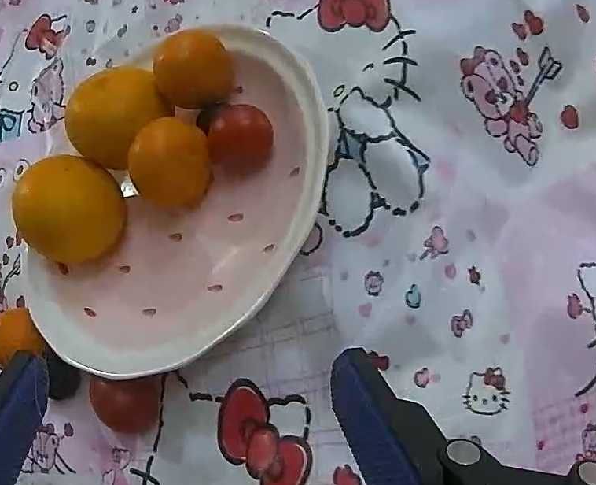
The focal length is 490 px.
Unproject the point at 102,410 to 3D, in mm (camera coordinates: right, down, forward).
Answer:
(-90, 82, 209)

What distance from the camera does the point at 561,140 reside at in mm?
186

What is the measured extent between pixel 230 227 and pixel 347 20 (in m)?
0.12

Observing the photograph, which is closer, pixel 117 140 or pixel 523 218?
pixel 523 218

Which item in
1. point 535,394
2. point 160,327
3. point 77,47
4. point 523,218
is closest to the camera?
point 535,394

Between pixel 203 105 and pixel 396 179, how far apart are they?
111mm

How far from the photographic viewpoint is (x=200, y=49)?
0.753 ft

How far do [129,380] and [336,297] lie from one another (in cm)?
10.5

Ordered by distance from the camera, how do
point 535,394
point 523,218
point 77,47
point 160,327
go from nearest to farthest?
point 535,394
point 523,218
point 160,327
point 77,47

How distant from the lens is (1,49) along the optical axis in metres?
0.36

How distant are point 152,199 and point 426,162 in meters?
0.13

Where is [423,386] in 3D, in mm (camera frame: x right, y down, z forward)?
(49, 53, 174)

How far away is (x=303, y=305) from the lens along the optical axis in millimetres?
203

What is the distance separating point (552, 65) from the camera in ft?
0.61

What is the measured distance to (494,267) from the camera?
0.592ft

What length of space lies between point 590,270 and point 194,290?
0.580 ft

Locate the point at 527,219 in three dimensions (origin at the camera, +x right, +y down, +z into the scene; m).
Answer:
(0.095, -0.009, 0.183)

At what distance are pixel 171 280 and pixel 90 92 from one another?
111mm

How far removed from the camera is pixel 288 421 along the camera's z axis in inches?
7.59

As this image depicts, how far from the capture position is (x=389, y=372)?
181 millimetres

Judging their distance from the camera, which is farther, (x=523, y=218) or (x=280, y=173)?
(x=280, y=173)

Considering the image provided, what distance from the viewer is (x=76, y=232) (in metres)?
0.23

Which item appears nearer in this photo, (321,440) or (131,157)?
(321,440)
